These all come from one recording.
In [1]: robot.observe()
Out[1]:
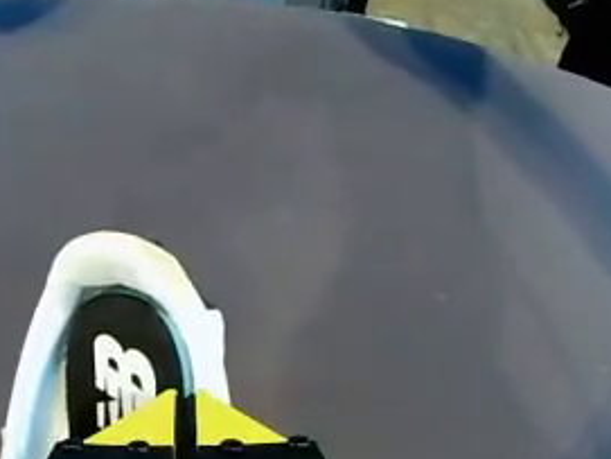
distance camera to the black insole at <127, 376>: 0.183 m
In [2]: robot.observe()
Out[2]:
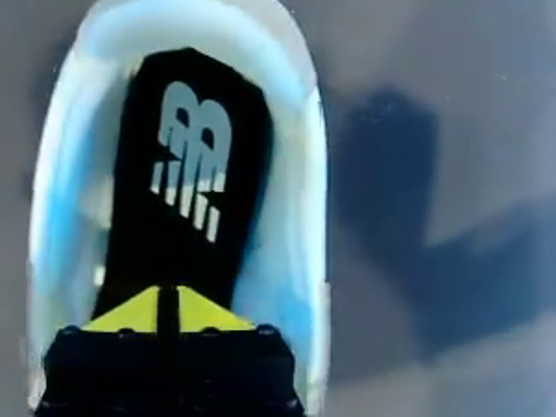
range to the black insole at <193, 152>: 0.139 m
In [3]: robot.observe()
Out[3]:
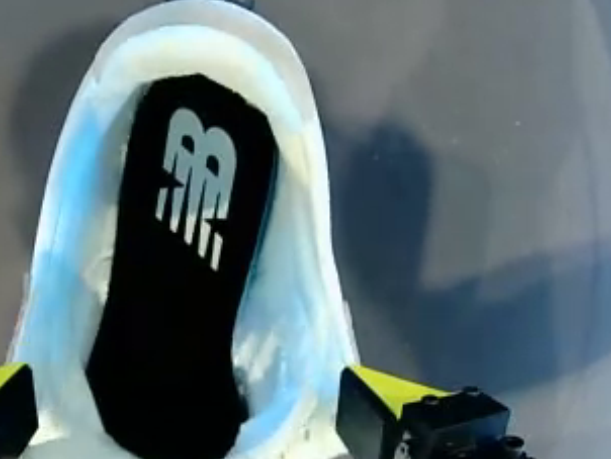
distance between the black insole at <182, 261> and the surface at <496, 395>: 0.257 m
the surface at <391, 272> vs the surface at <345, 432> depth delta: 0.134 m
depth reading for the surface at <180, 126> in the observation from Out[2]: 0.136 m
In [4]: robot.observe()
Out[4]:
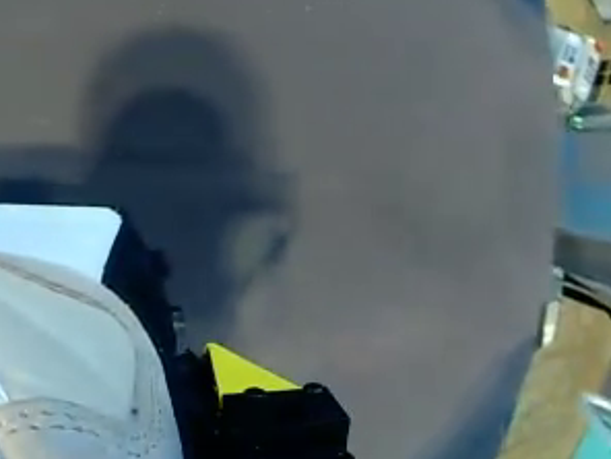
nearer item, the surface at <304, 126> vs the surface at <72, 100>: the surface at <72, 100>
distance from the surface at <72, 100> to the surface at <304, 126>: 0.132 m
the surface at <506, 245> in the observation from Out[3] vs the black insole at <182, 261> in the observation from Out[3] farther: the surface at <506, 245> in the observation from Out[3]
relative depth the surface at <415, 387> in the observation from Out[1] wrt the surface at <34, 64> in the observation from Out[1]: -0.062 m
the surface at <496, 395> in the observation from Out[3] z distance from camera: 0.283 m
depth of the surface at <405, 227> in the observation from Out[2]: 0.223 m
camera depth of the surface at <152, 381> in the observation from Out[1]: 0.180 m
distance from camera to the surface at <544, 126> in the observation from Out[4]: 0.313 m
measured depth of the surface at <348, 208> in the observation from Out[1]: 0.329 m
